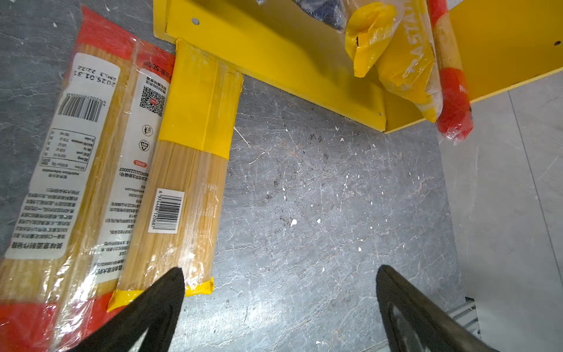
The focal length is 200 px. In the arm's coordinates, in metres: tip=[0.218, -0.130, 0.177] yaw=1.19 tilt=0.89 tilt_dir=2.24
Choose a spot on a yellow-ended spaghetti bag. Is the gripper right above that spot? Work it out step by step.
Yellow-ended spaghetti bag: pixel (185, 179)
Spot straight below the gripper: (208, 252)
Gap right in the image ~ -0.031 m
Gap up in the image ~ 0.069 m
Image right, in the arm's axes = (cos(yaw), sin(yaw)) = (cos(1.19), sin(1.19)) = (0.372, 0.928)
Image up, in the arm's axes = (-sin(yaw), cos(yaw)) = (-0.928, 0.372)
Move = gap right * image right + gap up * image up = -0.031 * (0.372, 0.928) + 0.069 * (-0.928, 0.372) = (-0.076, -0.003) m
Goal = tip + move = (0.218, -0.130) + (-0.076, -0.003) = (0.142, -0.133) m
Length of the move = sqrt((-0.076)**2 + (-0.003)**2) = 0.076 m
Lined up (within 0.02 m)? 0.076 >= 0.02, so no
